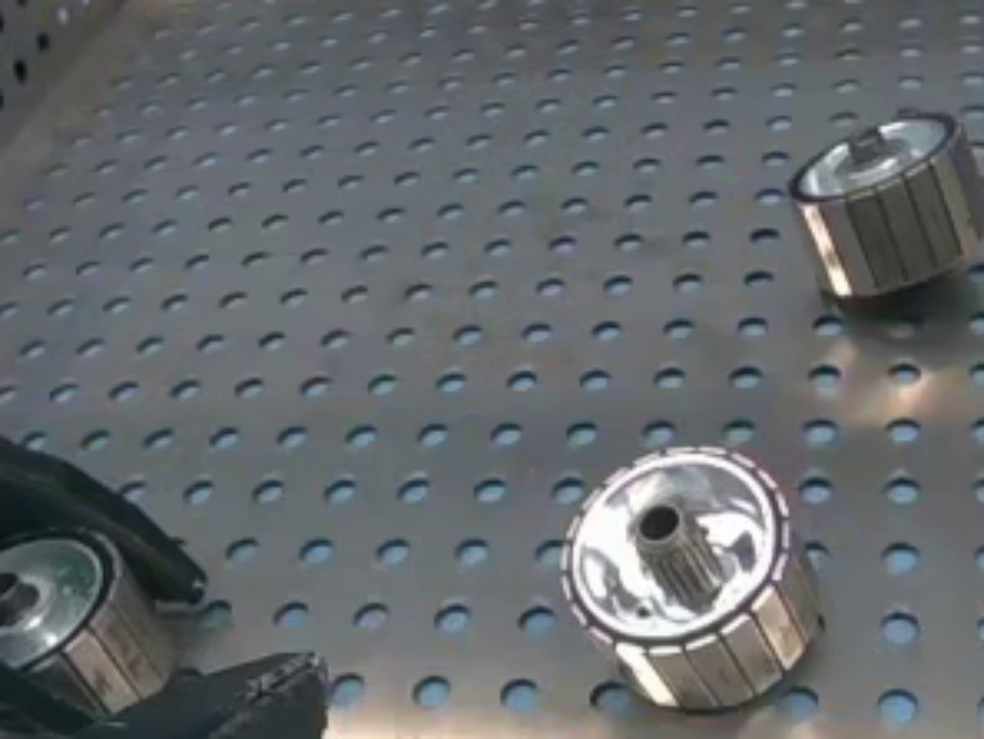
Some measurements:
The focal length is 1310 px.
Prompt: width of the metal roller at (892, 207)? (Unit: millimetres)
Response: I'd put it at 35 mm.

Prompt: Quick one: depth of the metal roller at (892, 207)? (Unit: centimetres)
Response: The metal roller at (892, 207) sits about 25.8 cm away.

